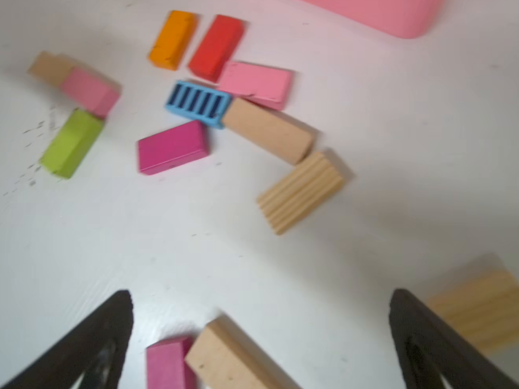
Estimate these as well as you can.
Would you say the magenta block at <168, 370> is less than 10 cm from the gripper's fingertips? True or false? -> false
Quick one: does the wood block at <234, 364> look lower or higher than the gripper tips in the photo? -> lower
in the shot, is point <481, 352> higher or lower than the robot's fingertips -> lower
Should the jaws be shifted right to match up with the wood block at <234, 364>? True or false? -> false
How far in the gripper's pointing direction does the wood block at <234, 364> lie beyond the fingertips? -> 1.4 in
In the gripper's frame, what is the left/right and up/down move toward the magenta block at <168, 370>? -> left: 2.4 in / down: 4.4 in
